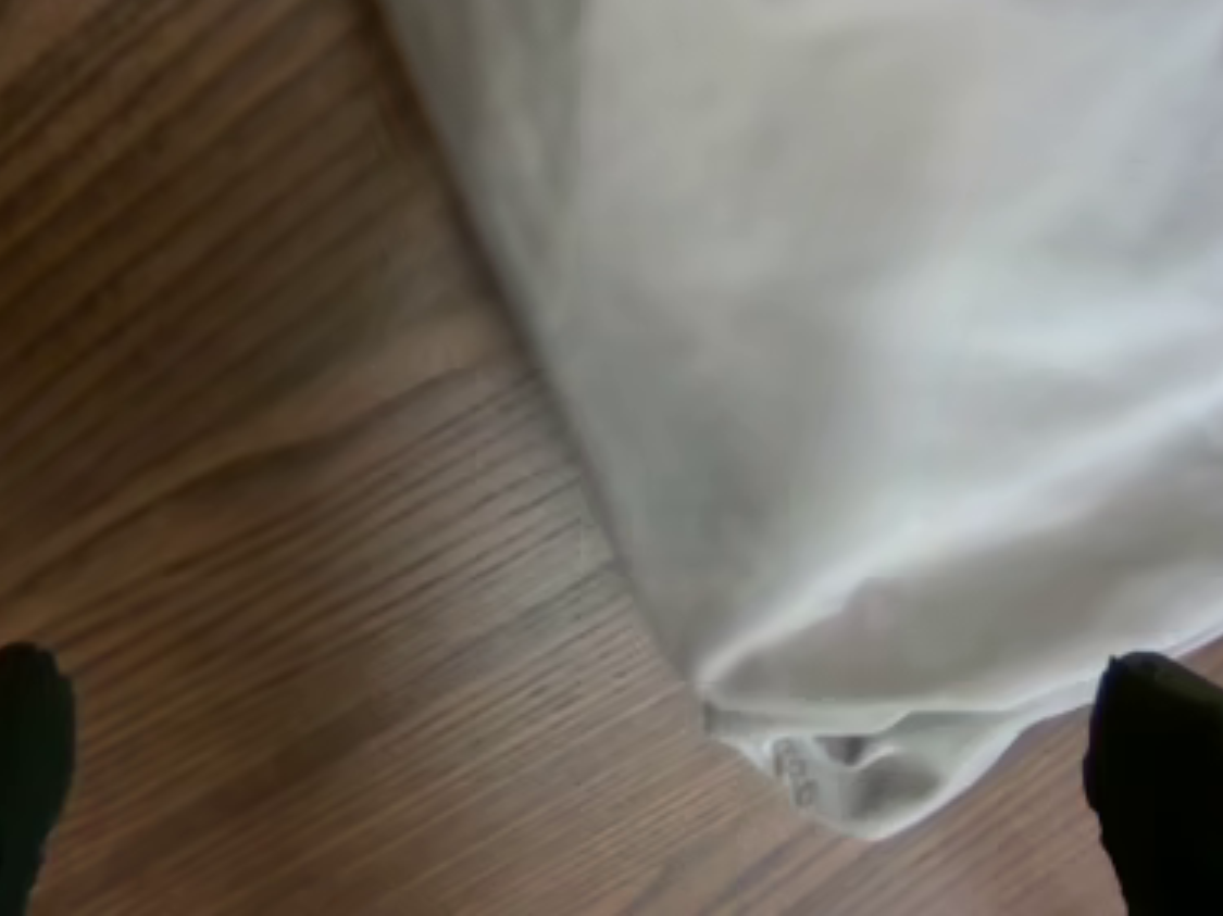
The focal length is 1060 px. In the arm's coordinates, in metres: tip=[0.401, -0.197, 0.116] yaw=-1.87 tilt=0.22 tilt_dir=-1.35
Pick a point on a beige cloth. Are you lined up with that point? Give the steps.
Beige cloth: pixel (1025, 79)
Going straight down, the gripper lands at: (464, 293)
Offset right in the image ≈ 0.115 m
Offset up in the image ≈ 0.040 m
Image right, in the arm's axes = (cos(yaw), sin(yaw)) = (cos(-1.87), sin(-1.87)) = (-0.295, -0.956)
Image up, in the arm's axes = (-sin(yaw), cos(yaw)) = (0.956, -0.295)
Move = offset right × image right + offset up × image up = 0.115 × (-0.295, -0.956) + 0.040 × (0.956, -0.295) = (0.004, -0.122) m
New position = tip + move = (0.401, -0.197) + (0.004, -0.122) = (0.405, -0.319) m
Length of the move = √(0.004² + (-0.122)²) = 0.122 m
Lined up (within 0.02 m)? 0.122 ≥ 0.02, so no
